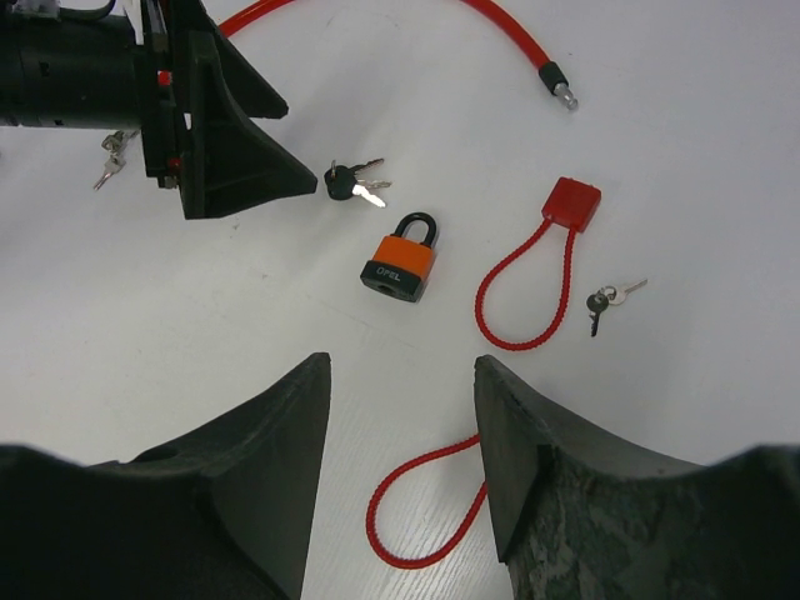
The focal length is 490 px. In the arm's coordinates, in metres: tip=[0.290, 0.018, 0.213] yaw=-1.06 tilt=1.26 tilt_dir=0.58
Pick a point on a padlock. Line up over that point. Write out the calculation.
Padlock: at (398, 269)
Where the gripper would land: (464, 439)
Error right in the picture ~ -0.042 m
Error up in the picture ~ 0.122 m
Picture right, in the arm's axes = (cos(yaw), sin(yaw)) = (cos(-1.06), sin(-1.06)) = (0.489, -0.872)
Picture up, in the arm's axes = (-sin(yaw), cos(yaw)) = (0.872, 0.489)
Move = error right * picture right + error up * picture up = -0.042 * (0.489, -0.872) + 0.122 * (0.872, 0.489) = (0.086, 0.096) m
Goal = tip + move = (0.290, 0.018) + (0.086, 0.096) = (0.376, 0.114) m
Length of the move = sqrt(0.086**2 + 0.096**2) = 0.129 m
Already lined up (within 0.02 m)? 0.129 >= 0.02, so no
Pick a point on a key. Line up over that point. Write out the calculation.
Key: at (598, 300)
Where the gripper would land: (464, 439)
Error right in the picture ~ 0.099 m
Error up in the picture ~ 0.095 m
Picture right, in the arm's axes = (cos(yaw), sin(yaw)) = (cos(-1.06), sin(-1.06)) = (0.489, -0.872)
Picture up, in the arm's axes = (-sin(yaw), cos(yaw)) = (0.872, 0.489)
Move = error right * picture right + error up * picture up = 0.099 * (0.489, -0.872) + 0.095 * (0.872, 0.489) = (0.131, -0.040) m
Goal = tip + move = (0.290, 0.018) + (0.131, -0.040) = (0.421, -0.022) m
Length of the move = sqrt(0.131**2 + (-0.040)**2) = 0.137 m
Already lined up (within 0.02 m)? 0.137 >= 0.02, so no
